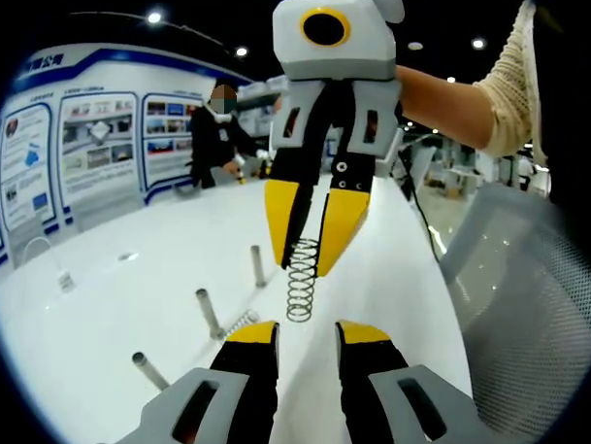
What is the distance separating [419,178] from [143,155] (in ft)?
7.999

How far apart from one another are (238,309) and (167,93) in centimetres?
261.1

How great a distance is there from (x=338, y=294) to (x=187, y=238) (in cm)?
37.0

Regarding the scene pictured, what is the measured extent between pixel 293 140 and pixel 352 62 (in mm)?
64

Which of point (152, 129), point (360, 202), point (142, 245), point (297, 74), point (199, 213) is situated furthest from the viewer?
point (152, 129)

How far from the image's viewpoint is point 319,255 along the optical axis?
0.103m

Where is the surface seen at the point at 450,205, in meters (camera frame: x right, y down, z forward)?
(2.993, -0.337, 3.149)

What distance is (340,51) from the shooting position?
3.46 inches

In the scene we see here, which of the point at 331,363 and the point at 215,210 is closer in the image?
the point at 331,363

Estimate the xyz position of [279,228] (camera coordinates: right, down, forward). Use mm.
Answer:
(-8, 4, 111)

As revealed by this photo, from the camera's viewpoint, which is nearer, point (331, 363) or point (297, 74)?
point (297, 74)

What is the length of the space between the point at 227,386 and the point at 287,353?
13.2 cm

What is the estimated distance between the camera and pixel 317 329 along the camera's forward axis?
0.189 metres

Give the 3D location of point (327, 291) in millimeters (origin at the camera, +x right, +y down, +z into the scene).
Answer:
(40, 89, 250)

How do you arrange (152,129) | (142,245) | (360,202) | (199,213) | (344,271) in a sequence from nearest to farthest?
(360,202) → (344,271) → (142,245) → (199,213) → (152,129)

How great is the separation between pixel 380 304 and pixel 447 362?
11.2 cm

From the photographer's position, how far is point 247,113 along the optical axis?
264.0 cm

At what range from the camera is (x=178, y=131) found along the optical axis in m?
2.008

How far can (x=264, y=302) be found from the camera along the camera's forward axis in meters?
0.236

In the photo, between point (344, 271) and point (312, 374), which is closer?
point (312, 374)

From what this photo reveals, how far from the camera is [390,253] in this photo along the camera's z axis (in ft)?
1.104

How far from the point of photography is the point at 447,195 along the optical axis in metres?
3.731

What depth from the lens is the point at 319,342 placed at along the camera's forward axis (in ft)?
0.567
